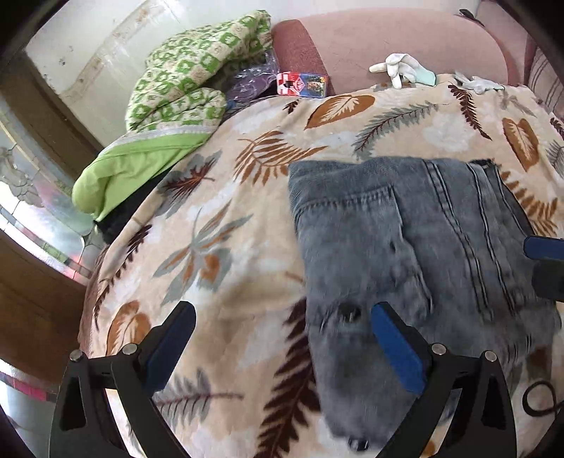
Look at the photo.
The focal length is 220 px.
(1) 24 cm — is the surface at (322, 288) closer than that to the camera?
A. No
B. Yes
Solution: B.
(2) Is the surface at (263, 143) less than 50 cm out from the lens?
A. No
B. Yes
Solution: B.
(3) If you measured straight from the surface at (322, 288) to the surface at (390, 202) with a ruler, what would you get?
A. 9.0 cm
B. 63.0 cm
C. 32.9 cm
D. 17.2 cm
Solution: A.
(4) What's the distance from my viewpoint to the surface at (396, 193)?
A. 7.5 cm
B. 10.9 cm
C. 15.8 cm
D. 5.1 cm
Solution: C.
(5) Can you tell how far the surface at (382, 171) is from the camera?
A. 3.9 cm
B. 34.9 cm
C. 16.7 cm
D. 8.0 cm
Solution: C.
(6) please estimate depth for the surface at (148, 198)
A. 213.2 cm
B. 118.3 cm
C. 36.5 cm
D. 65.7 cm
Solution: C.
